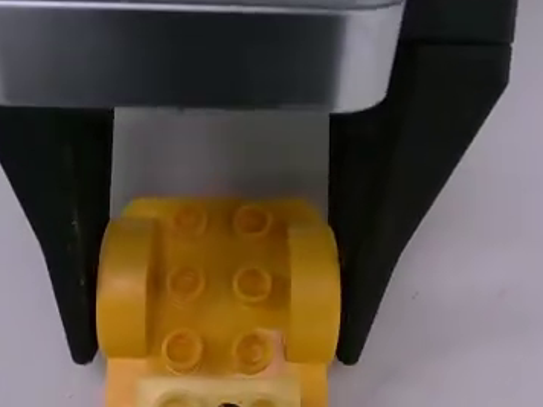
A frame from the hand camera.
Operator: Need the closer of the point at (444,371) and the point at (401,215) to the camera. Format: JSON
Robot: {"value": "point at (401,215)"}
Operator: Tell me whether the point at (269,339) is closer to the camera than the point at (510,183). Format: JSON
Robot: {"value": true}
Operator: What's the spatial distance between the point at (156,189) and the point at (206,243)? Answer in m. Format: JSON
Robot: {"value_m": 0.035}
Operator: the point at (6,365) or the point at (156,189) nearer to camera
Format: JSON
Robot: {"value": "point at (6,365)"}
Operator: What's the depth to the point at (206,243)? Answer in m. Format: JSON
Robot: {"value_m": 0.148}
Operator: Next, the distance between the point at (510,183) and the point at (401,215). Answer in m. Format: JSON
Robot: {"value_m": 0.071}
